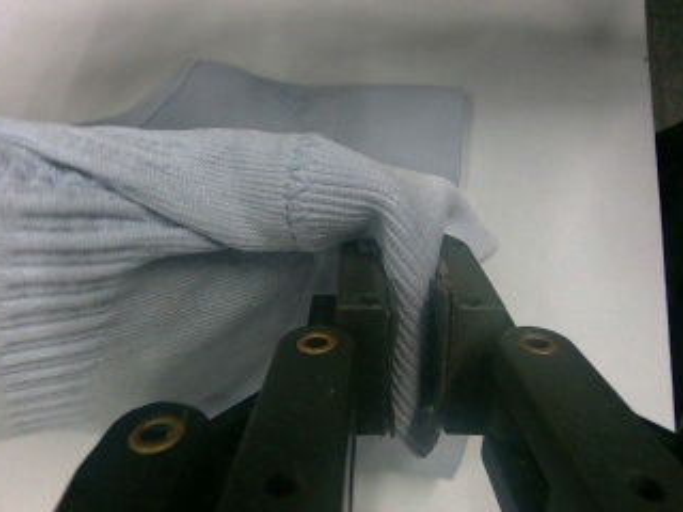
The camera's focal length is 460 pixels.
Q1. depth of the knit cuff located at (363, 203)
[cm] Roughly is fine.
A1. Approx. 9 centimeters

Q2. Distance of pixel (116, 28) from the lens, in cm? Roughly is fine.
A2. Approx. 27 centimeters

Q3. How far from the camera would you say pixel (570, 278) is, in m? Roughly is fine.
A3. Approx. 0.19 meters

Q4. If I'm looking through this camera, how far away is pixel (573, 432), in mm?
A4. Approx. 54 millimeters

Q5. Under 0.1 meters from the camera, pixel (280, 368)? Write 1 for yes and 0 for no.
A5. 1

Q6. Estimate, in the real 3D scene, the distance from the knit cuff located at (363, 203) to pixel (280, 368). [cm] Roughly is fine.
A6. Approx. 4 centimeters

